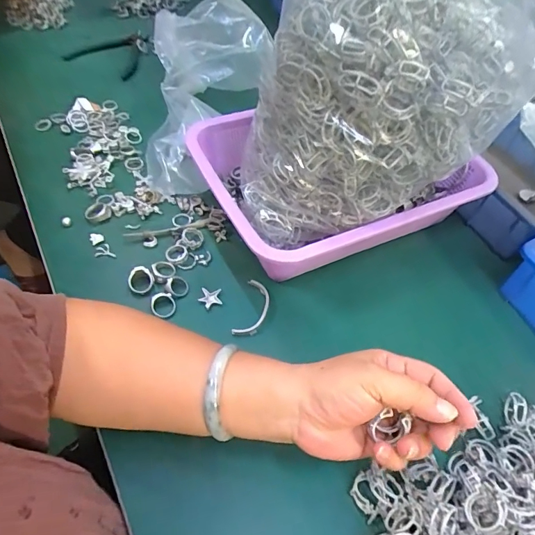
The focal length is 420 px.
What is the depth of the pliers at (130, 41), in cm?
70.5
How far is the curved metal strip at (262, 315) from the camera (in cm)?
41.8
